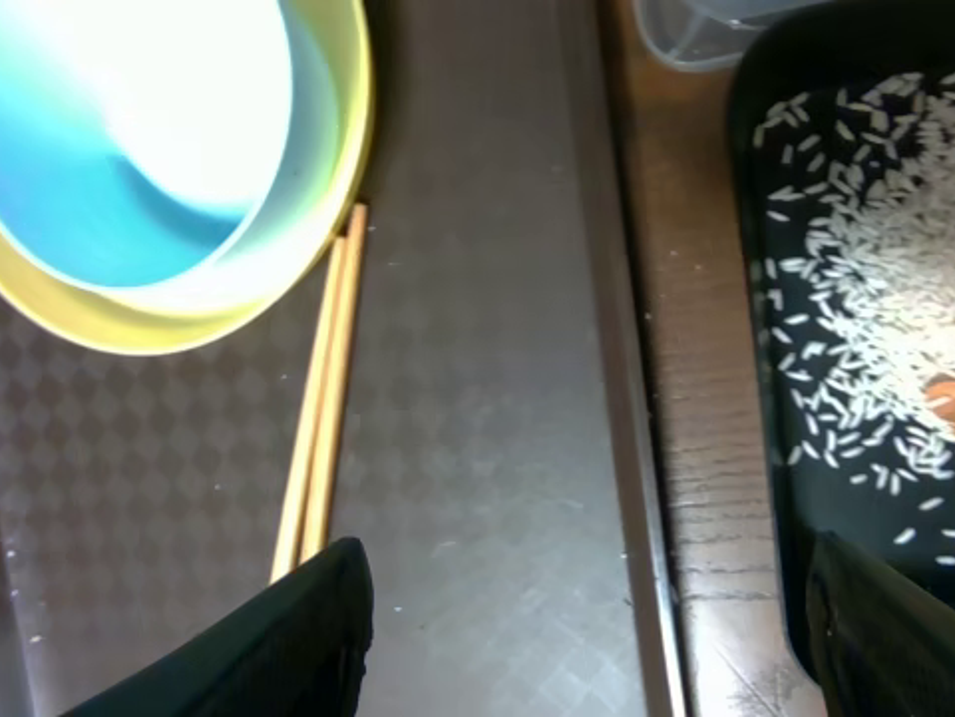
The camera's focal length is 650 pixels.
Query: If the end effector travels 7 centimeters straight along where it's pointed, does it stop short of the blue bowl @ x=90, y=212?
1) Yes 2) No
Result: 1
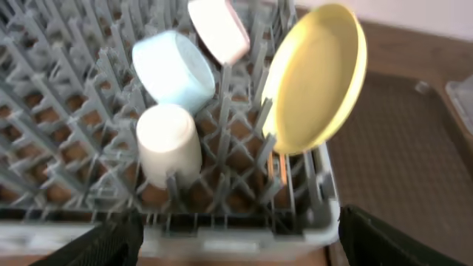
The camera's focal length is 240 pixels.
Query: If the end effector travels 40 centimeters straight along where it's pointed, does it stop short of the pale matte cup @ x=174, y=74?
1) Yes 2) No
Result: 2
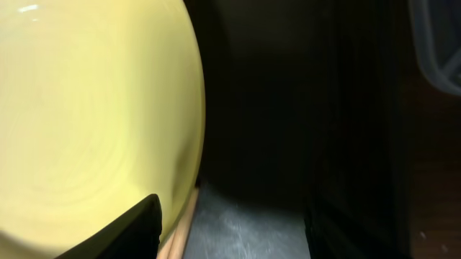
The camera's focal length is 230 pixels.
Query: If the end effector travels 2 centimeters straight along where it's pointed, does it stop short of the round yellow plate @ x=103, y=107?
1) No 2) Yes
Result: 2
